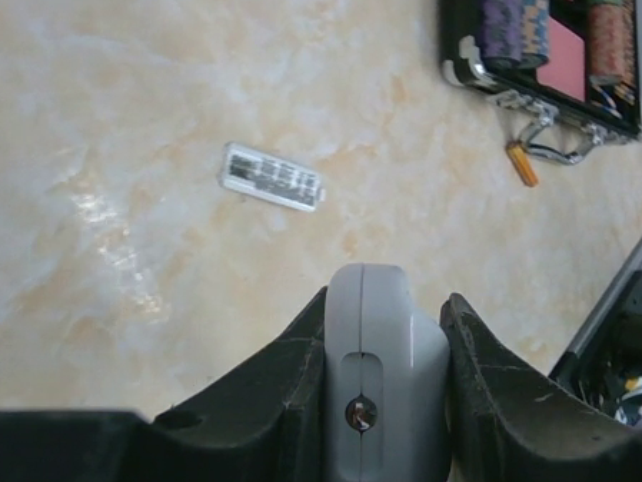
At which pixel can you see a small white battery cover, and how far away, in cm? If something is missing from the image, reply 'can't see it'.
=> 272,178, 33.0 cm
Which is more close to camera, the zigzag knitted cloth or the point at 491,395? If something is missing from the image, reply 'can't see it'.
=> can't see it
